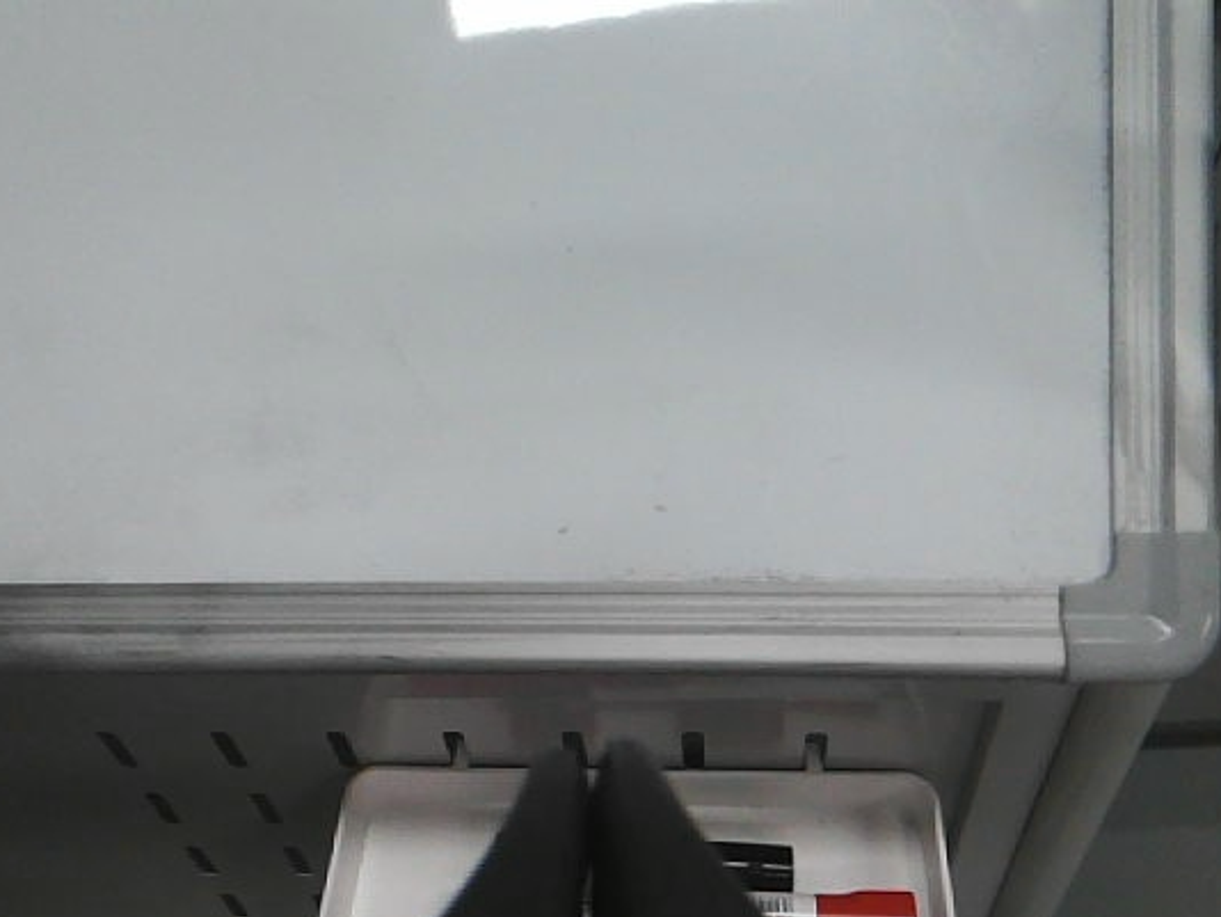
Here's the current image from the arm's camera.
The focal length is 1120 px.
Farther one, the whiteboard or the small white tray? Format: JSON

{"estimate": "small white tray"}

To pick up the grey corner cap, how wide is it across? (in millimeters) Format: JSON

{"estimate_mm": 31}

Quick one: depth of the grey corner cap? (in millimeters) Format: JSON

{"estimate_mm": 238}

